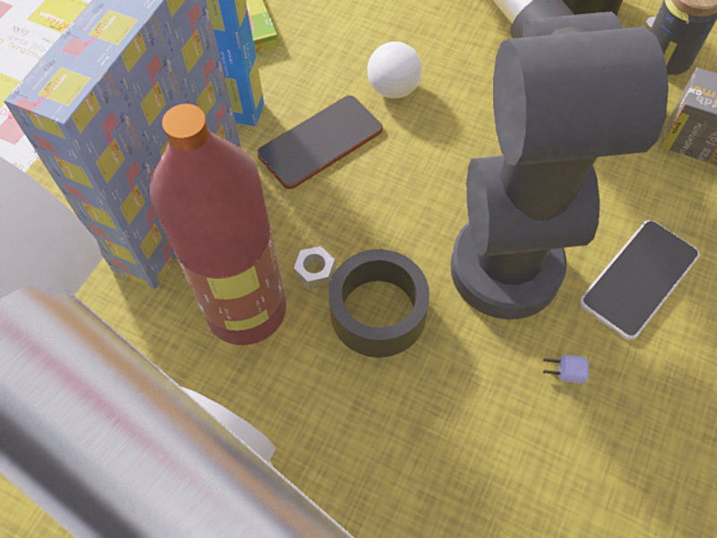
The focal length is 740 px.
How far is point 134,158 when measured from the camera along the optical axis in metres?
0.675

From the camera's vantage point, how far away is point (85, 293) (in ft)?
2.660

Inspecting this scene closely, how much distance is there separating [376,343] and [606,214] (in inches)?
12.58

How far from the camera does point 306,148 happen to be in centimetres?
89.1

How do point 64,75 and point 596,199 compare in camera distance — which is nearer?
point 64,75

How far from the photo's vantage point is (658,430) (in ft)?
2.412

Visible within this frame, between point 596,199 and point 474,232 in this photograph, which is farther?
point 474,232

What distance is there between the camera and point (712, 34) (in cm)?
98.4

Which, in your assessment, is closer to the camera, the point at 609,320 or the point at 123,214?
the point at 123,214

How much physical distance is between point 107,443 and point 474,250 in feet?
1.747

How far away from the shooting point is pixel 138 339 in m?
0.785

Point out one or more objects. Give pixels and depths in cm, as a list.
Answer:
- box [119, 115]: 62.7 cm
- nut [311, 258]: 81.8 cm
- phone [639, 280]: 80.5 cm
- bottle [219, 229]: 57.8 cm

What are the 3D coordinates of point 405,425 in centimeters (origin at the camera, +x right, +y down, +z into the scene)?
(4.7, 15.5, 74.0)

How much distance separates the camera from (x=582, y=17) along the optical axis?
860mm

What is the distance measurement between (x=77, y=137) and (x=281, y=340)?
301 millimetres

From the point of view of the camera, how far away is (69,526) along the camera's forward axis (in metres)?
0.334

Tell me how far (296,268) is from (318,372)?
0.378 feet

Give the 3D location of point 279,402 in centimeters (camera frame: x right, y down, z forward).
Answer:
(-8.0, 13.4, 75.2)
